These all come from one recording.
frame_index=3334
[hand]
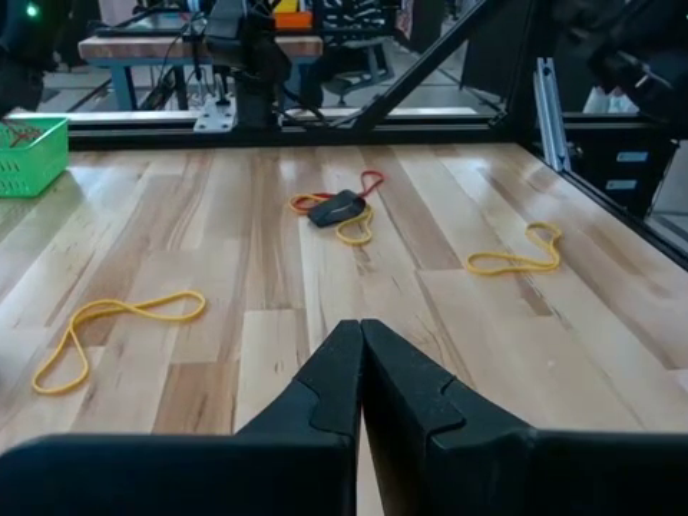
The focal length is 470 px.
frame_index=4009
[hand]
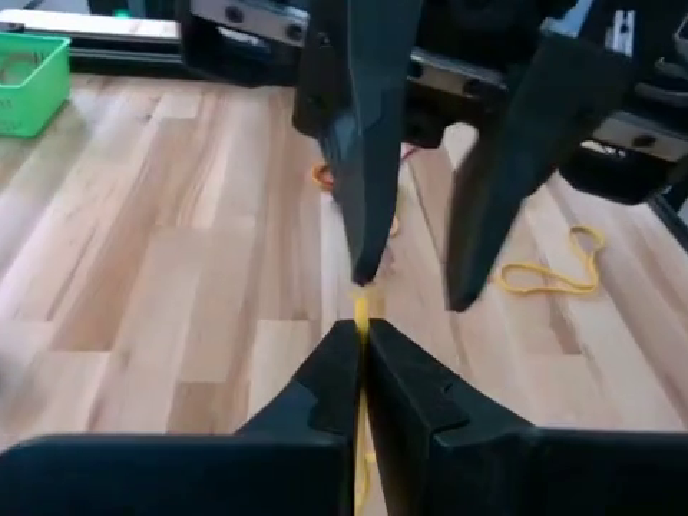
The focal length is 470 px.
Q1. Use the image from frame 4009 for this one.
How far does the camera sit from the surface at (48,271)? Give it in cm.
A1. Its depth is about 31.7 cm.

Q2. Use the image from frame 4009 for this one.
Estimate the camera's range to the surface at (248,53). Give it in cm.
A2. 17.2 cm.

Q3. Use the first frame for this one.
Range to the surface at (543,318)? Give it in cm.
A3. Approximately 33.3 cm.

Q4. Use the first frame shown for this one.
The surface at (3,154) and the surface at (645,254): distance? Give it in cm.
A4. Around 60.3 cm, point to point.

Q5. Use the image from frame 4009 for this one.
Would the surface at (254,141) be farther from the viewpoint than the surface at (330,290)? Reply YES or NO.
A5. YES

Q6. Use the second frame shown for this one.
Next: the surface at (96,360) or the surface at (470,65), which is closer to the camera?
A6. Should be the surface at (470,65).

